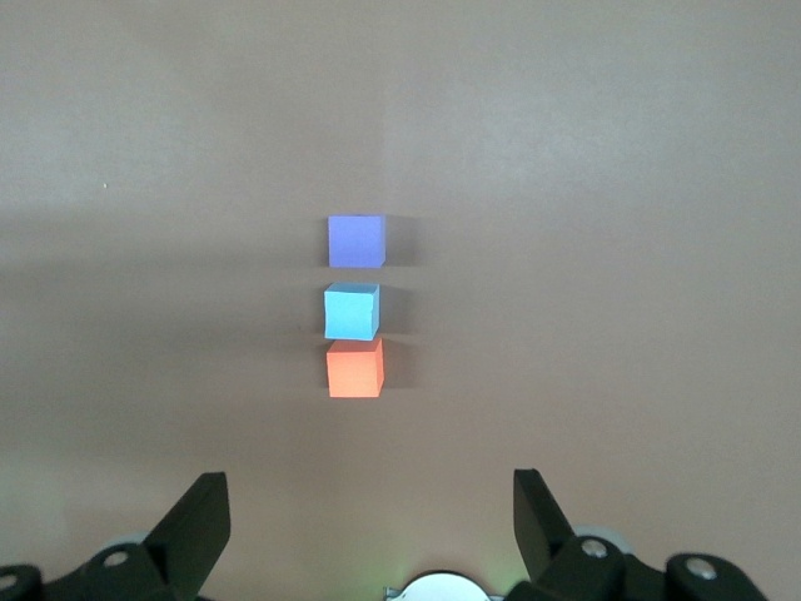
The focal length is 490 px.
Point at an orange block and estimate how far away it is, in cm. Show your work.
Position in the image: (354, 362)
Opposite edges: (354, 340), (356, 397)
Size in the image = √((356 − 354)² + (397 − 340)²) = 57 px
Physical size ≈ 7.1 cm
Depth = focal length × physical size / size in the image = 490 × 7.1 / 57 = 61.0 cm
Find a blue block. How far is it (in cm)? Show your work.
Position in the image: (352, 303)
Opposite edges: (326, 311), (378, 311)
Size in the image = 378 − 326 = 52 px
Physical size ≈ 6.4 cm
Depth = focal length × physical size / size in the image = 490 × 6.4 / 52 = 60.3 cm
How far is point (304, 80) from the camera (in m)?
0.584
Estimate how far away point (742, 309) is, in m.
0.602
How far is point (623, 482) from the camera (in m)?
0.671
